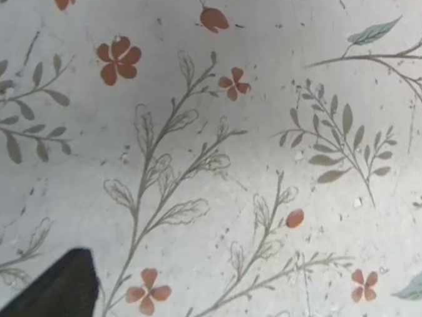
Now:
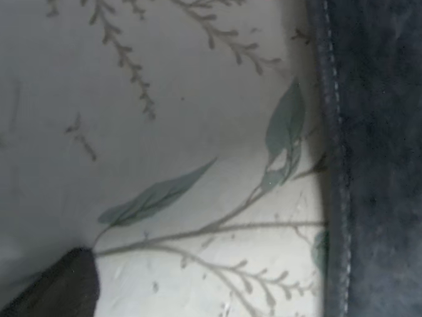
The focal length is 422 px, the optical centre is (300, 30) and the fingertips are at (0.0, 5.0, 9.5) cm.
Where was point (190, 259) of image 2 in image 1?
[392, 70]
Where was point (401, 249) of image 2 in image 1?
out of view
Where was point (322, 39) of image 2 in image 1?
out of view
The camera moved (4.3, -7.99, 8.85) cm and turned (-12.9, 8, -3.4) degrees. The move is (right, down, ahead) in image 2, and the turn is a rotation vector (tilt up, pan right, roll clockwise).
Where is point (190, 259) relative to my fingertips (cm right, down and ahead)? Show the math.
In image 1: (392, 70)
Lens distortion: small
With the camera's turn undone = (392, 70) rotated by (12.9, -8, 3.4) degrees = (332, -22)
Shift in y = -22 − 259 = -281 px
Pixels from centre = -22 − 30 = -52 px
Depth = (focal length × move down − pixels from centre × move ahead) ÷ shift = (422 × (-7.99) − (-52) × 8.85) ÷ (-281) = (-3371.78 − (-460.2)) ÷ (-281) = -2911.58 ÷ (-281) = 10.4 cm
Right of the camera ≈ -2.7 cm
Down from the camera ≈ 5.3 cm
From the fingertips = (right, down, depth) − fingertips = (-2.7, 5.3, 10.4) − (0.0, 5.0, 9.5) = (-2.7, 0.3, 0.9) cm
Would closing now pinch that exact spot? maybe
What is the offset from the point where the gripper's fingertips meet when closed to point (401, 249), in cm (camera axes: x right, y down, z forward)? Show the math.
In image 1: out of view, so can't triangulate
Estimated depth ≈ 12.0 cm
Right of the camera ≈ 2.9 cm
Down from the camera ≈ 5.8 cm
From the fingertips = (right, down, depth) − fingertips = (2.9, 5.8, 12.0) − (0.0, 5.0, 9.5) = (2.9, 0.8, 2.5) cm
Would closing now pinch that exact spot? no
